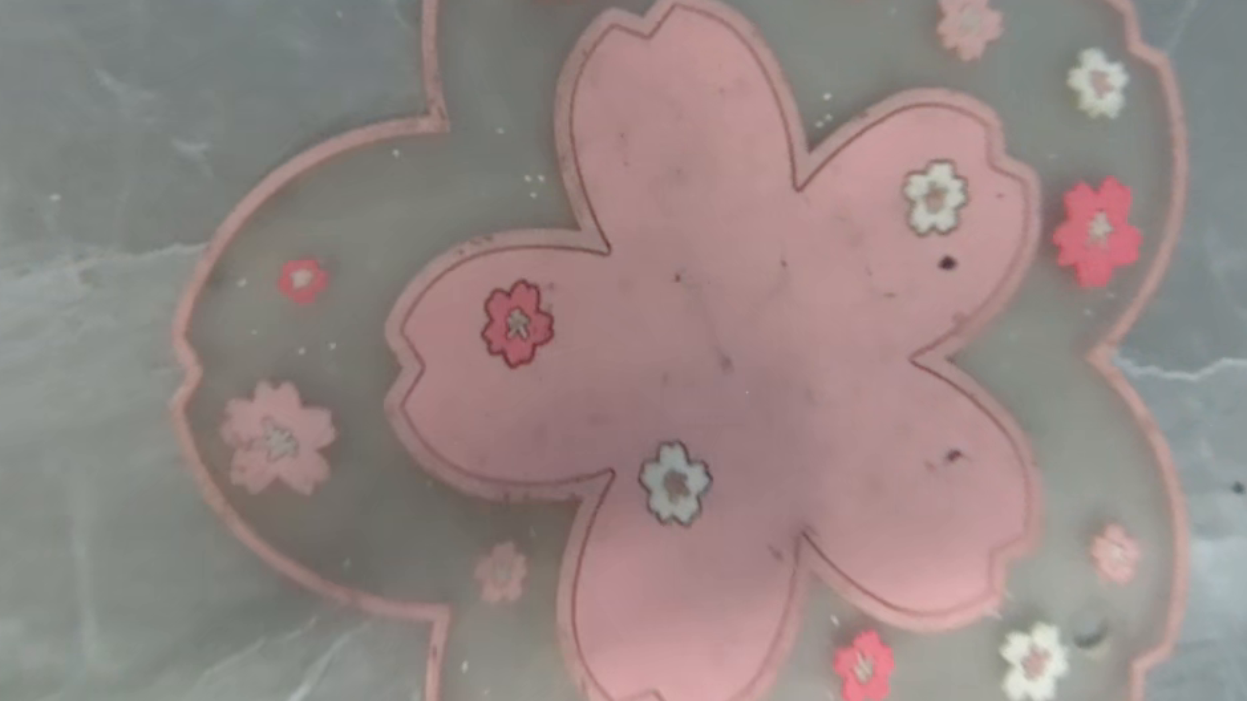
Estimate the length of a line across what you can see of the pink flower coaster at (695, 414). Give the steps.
True size ≈ 14.4 cm
Opposite edges: (374, 610), (1138, 35)
Size in the image = √((1138 − 374)² + (610 − 35)²) = 956 px
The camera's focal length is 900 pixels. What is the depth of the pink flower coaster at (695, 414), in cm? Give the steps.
Distance from the camera = focal length × true size / size in the image = 900 × 14.4 / 956 = 13.6 cm
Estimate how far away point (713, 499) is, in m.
0.13
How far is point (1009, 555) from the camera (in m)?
0.14
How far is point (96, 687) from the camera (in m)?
0.12
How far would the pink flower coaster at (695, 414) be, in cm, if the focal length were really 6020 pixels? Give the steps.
Distance from the camera = focal length × true size / size in the image = 6020 × 14.4 / 956 = 90.7 cm
